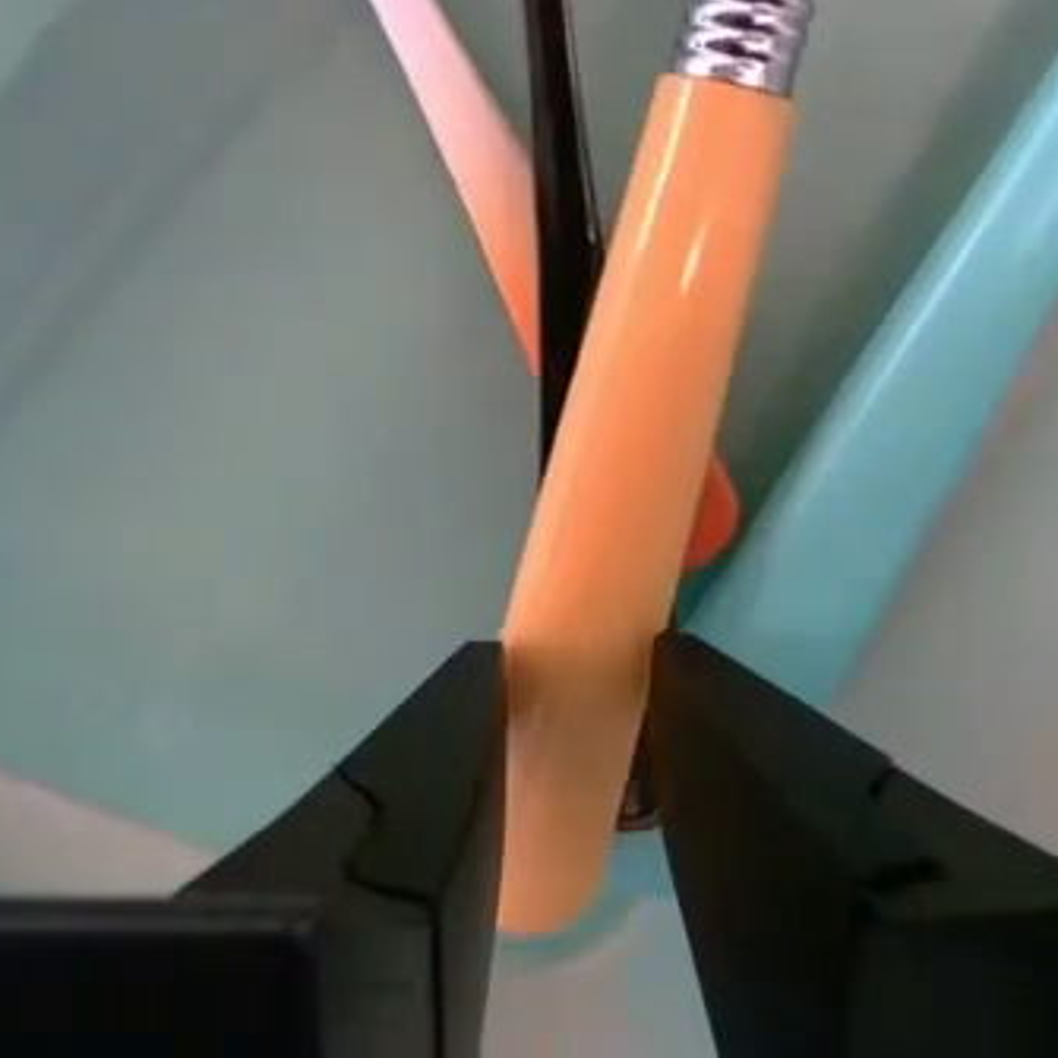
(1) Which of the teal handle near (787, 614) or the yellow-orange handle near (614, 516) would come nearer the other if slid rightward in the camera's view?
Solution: The yellow-orange handle
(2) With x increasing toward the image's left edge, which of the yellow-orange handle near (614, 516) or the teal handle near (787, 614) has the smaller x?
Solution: The teal handle
